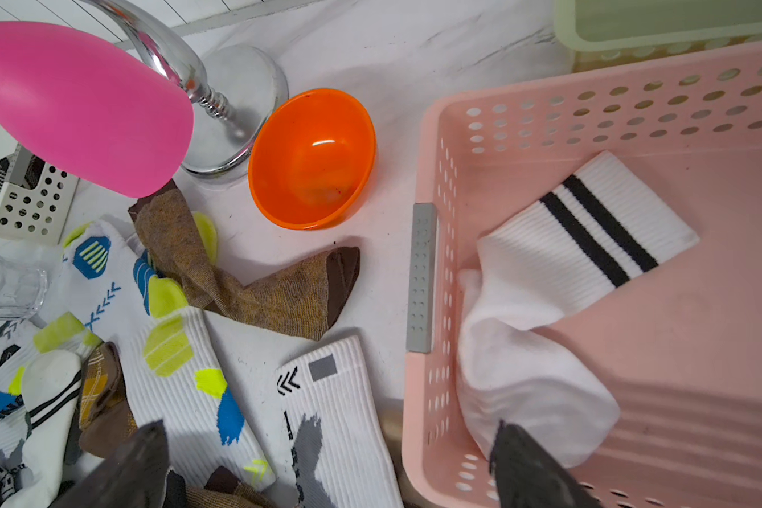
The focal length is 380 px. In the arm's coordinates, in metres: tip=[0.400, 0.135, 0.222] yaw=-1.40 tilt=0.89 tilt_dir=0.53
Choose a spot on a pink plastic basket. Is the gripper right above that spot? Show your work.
Pink plastic basket: at (738, 349)
Where the gripper would land: (423, 411)
Error right in the image ≈ 0.161 m
Error up in the image ≈ 0.030 m
Image right, in the arm's axes = (cos(yaw), sin(yaw)) = (cos(-1.40), sin(-1.40)) = (0.170, -0.985)
Image up, in the arm's axes = (-sin(yaw), cos(yaw)) = (0.985, 0.170)
Move = error right × image right + error up × image up = 0.161 × (0.170, -0.985) + 0.030 × (0.985, 0.170) = (0.057, -0.153) m
New position = tip + move = (0.400, 0.135) + (0.057, -0.153) = (0.457, -0.018) m
Length of the move = √(0.057² + (-0.153)²) = 0.163 m
Lined up (within 0.02 m)? 0.163 ≥ 0.02, so no
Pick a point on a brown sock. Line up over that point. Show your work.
Brown sock: at (294, 302)
Where the gripper would land: (423, 411)
Error right in the image ≈ -0.109 m
Error up in the image ≈ 0.069 m
Image right, in the arm's axes = (cos(yaw), sin(yaw)) = (cos(-1.40), sin(-1.40)) = (0.170, -0.985)
Image up, in the arm's axes = (-sin(yaw), cos(yaw)) = (0.985, 0.170)
Move = error right × image right + error up × image up = -0.109 × (0.170, -0.985) + 0.069 × (0.985, 0.170) = (0.049, 0.119) m
New position = tip + move = (0.400, 0.135) + (0.049, 0.119) = (0.449, 0.254) m
Length of the move = √(0.049² + 0.119²) = 0.129 m
Lined up to begin with (within 0.02 m)? 0.129 ≥ 0.02, so no
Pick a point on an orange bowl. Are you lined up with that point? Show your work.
Orange bowl: at (312, 155)
Where the gripper would land: (423, 411)
Error right in the image ≈ -0.091 m
Error up in the image ≈ 0.188 m
Image right, in the arm's axes = (cos(yaw), sin(yaw)) = (cos(-1.40), sin(-1.40)) = (0.170, -0.985)
Image up, in the arm's axes = (-sin(yaw), cos(yaw)) = (0.985, 0.170)
Move = error right × image right + error up × image up = -0.091 × (0.170, -0.985) + 0.188 × (0.985, 0.170) = (0.170, 0.122) m
New position = tip + move = (0.400, 0.135) + (0.170, 0.122) = (0.570, 0.257) m
Length of the move = √(0.170² + 0.122²) = 0.209 m
Lined up (within 0.02 m)? 0.209 ≥ 0.02, so no
